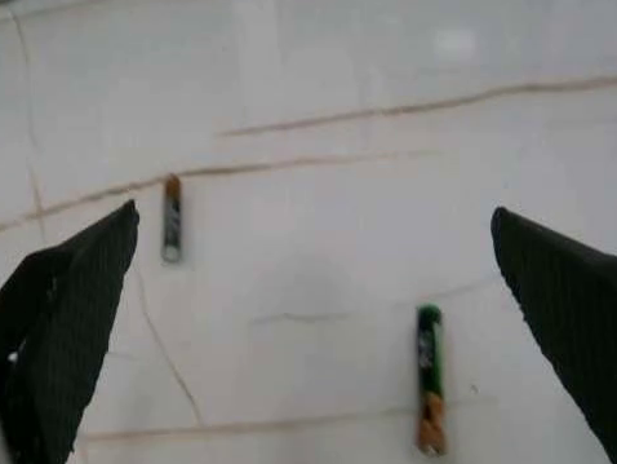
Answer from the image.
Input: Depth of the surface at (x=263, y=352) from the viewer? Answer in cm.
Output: 17.5 cm.
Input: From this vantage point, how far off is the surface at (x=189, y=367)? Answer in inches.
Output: 6.8 in.
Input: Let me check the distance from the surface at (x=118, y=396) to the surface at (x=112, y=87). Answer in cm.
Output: 21.5 cm.
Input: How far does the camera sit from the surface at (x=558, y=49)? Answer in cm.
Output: 28.1 cm.
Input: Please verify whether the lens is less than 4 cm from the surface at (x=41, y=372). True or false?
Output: False.
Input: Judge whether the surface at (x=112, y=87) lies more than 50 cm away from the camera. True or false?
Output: False.
